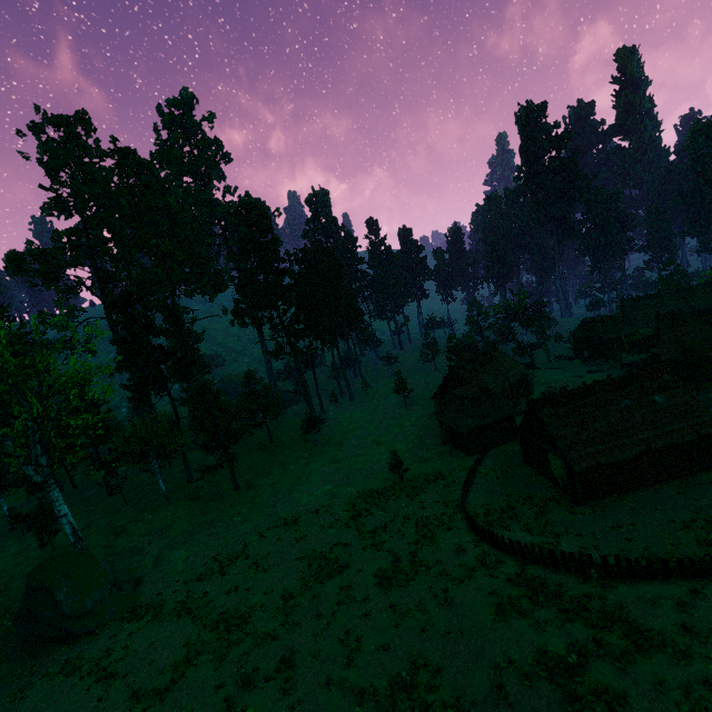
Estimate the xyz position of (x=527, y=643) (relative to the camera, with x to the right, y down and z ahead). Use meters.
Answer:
(7.85, 13.14, 16.27)

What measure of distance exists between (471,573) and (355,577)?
8.43 metres

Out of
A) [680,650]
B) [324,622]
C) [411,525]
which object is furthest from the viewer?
[411,525]

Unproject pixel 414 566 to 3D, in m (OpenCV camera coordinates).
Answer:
(4.05, 14.62, 24.69)

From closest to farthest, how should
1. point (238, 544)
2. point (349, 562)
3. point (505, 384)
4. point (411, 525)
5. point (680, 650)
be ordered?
1. point (680, 650)
2. point (349, 562)
3. point (411, 525)
4. point (238, 544)
5. point (505, 384)

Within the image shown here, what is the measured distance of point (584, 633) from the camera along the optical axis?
1590 cm

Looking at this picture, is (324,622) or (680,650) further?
(324,622)

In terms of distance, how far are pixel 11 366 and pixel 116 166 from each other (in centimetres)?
4008

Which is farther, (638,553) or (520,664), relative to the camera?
(638,553)

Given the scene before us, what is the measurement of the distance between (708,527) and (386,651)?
22.0 meters

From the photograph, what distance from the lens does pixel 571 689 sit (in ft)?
46.4

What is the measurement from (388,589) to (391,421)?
3122 centimetres

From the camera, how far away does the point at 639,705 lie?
13.0 m

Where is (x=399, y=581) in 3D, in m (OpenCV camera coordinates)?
(2.95, 15.10, 23.86)

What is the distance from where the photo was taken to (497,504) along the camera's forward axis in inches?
1218

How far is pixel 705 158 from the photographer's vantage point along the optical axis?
76.9 metres

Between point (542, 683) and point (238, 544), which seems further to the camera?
point (238, 544)

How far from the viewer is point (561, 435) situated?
1150 inches

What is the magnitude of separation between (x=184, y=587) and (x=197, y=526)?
860cm

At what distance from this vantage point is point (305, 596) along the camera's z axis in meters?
24.9

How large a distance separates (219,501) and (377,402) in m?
34.0

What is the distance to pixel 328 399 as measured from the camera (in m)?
72.8

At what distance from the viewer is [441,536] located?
26.8 m
